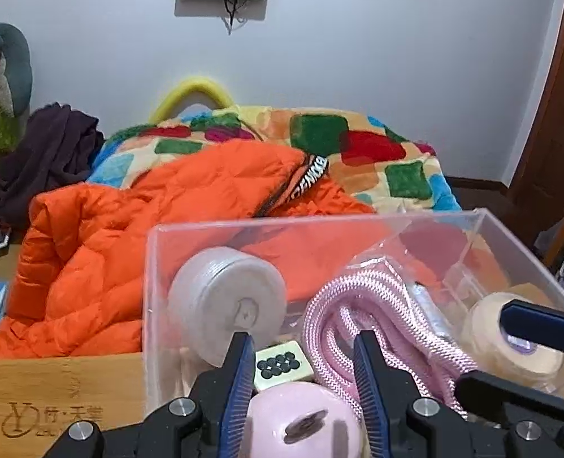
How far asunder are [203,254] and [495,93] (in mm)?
2387

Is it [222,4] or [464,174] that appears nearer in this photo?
[222,4]

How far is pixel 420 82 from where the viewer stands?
1752 millimetres

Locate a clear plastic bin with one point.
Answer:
(160, 251)

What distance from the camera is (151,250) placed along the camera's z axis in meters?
0.177

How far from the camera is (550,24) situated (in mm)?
1554

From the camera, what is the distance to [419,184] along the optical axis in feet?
2.355

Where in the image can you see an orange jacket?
(137, 204)

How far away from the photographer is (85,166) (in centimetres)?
84.0

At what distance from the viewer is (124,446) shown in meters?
0.066

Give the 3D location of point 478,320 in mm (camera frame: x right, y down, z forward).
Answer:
(110, 50, 167)

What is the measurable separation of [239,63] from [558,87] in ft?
6.660

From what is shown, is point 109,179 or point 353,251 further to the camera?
point 109,179

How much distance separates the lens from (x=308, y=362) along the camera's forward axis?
0.605 ft

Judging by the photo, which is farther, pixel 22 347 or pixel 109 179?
pixel 109 179

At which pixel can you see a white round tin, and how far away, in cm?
(228,301), 18.4 cm

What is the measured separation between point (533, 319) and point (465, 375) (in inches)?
2.04

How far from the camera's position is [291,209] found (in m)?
0.369

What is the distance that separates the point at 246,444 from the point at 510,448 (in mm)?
114

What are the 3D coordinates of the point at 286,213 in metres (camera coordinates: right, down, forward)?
(0.004, -0.016, 0.361)

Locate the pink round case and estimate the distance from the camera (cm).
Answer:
[301, 440], 13.1 cm
